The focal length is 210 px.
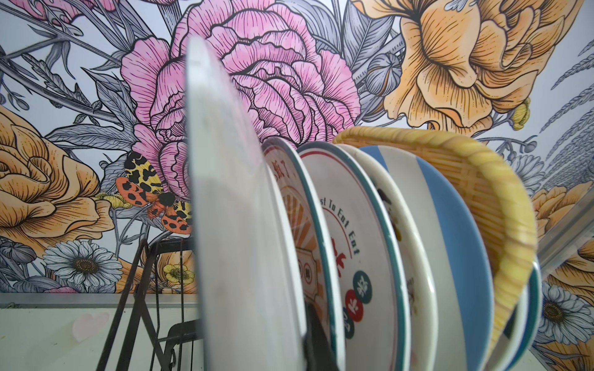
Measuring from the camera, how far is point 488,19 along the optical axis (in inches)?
10.62

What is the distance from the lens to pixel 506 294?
10.1cm

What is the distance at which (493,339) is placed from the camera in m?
0.11

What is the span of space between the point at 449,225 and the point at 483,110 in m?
0.33

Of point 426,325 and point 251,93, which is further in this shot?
point 251,93

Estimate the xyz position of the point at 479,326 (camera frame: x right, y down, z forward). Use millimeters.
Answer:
(97, 62, 106)

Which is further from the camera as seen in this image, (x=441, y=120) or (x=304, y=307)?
(x=441, y=120)

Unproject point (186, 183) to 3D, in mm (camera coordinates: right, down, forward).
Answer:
(-171, -19, 339)

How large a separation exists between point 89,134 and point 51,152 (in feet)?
0.21

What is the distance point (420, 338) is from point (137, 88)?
0.36 metres

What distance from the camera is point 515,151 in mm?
372

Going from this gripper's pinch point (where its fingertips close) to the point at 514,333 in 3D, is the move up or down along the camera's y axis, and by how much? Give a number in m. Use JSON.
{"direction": "down", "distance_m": 0.020}

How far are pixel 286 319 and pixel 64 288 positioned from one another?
0.60m

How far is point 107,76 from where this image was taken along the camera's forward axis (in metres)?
0.26

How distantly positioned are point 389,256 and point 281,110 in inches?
10.20

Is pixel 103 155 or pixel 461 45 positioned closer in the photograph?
pixel 461 45

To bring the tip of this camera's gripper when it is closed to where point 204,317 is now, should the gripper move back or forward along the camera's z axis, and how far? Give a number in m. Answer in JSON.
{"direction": "back", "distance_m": 0.038}

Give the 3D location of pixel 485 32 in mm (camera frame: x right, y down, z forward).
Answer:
(259, -204, 277)

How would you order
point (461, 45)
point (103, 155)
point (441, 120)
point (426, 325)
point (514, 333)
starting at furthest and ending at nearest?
point (441, 120) > point (103, 155) > point (461, 45) > point (514, 333) > point (426, 325)

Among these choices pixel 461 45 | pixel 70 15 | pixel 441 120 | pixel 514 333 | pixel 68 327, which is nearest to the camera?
pixel 514 333

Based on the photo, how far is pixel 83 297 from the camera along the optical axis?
42.2 centimetres

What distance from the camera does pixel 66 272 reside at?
0.41 meters

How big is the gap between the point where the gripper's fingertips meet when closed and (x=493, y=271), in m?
0.11

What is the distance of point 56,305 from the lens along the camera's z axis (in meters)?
0.40

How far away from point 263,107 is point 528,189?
1.780 ft

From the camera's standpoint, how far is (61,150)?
295mm

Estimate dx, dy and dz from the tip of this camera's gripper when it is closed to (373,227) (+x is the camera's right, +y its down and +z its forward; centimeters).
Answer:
(4.0, -3.7, 0.3)
